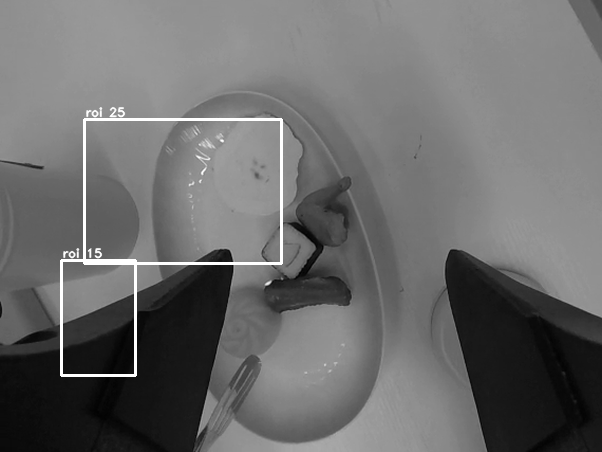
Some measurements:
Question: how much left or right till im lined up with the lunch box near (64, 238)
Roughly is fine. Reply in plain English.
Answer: Roughly 23 cm left for the lunch box near (64, 238).

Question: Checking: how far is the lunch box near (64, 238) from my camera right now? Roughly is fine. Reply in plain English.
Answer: Close to 34 cm.

